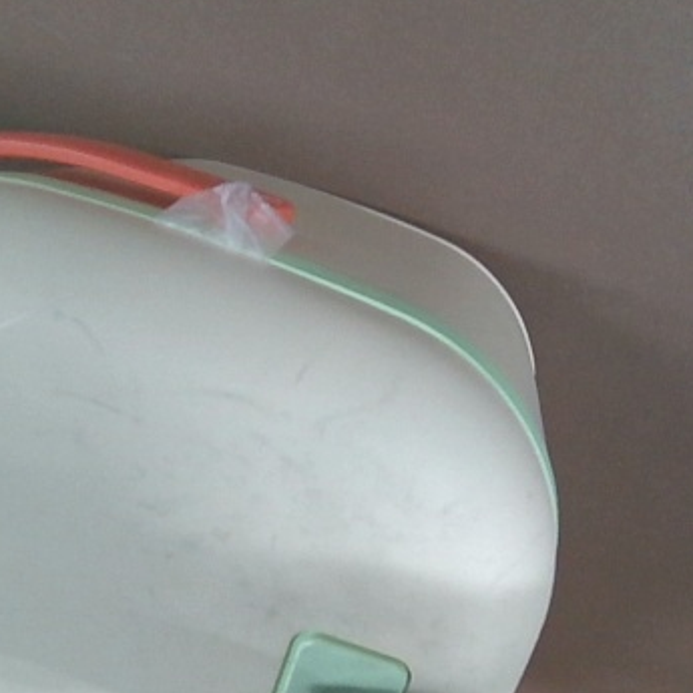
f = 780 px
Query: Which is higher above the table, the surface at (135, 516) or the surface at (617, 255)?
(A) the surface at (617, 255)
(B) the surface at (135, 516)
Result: (B) the surface at (135, 516)
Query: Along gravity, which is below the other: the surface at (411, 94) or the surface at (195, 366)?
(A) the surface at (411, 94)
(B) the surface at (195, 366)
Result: (A) the surface at (411, 94)
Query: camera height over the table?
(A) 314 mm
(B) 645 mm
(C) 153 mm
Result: (A) 314 mm
